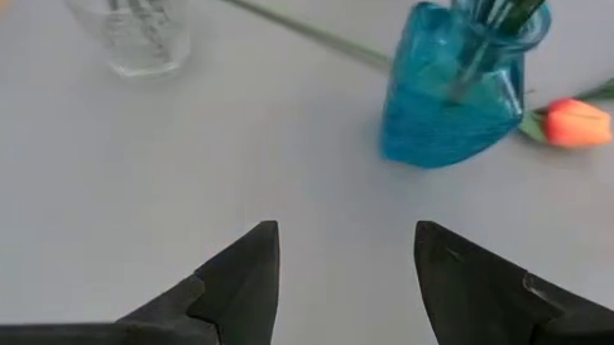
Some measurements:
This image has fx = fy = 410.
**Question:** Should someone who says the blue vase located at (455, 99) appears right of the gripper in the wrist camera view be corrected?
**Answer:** no

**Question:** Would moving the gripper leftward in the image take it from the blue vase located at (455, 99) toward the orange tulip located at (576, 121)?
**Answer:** no

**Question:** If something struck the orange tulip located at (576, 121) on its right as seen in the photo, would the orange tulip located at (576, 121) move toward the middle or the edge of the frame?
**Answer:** the middle

